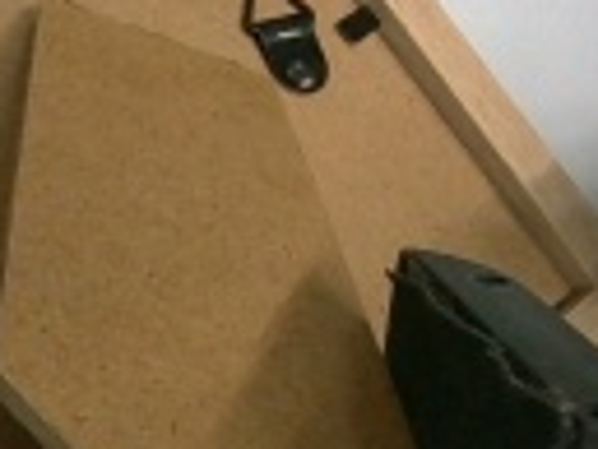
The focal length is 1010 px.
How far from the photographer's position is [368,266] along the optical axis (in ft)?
0.45

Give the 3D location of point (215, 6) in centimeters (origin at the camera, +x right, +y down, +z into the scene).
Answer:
(-1.2, -3.1, 14.7)

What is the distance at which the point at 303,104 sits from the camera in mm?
149

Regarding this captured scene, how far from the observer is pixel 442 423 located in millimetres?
87

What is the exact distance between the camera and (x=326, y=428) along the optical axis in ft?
0.28

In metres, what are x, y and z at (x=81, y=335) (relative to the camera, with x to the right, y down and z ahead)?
(-0.018, 0.009, 0.079)

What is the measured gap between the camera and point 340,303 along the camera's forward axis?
98mm

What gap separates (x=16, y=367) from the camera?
0.07m

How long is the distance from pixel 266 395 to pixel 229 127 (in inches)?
1.55

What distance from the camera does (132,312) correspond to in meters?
0.08

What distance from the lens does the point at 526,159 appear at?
15.9 cm

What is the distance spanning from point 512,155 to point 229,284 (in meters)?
0.08

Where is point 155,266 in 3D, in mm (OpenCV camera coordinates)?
(-13, 4, 90)

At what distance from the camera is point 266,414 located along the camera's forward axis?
0.08 metres

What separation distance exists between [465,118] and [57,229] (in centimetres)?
8.5

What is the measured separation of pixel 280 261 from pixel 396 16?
0.07 m
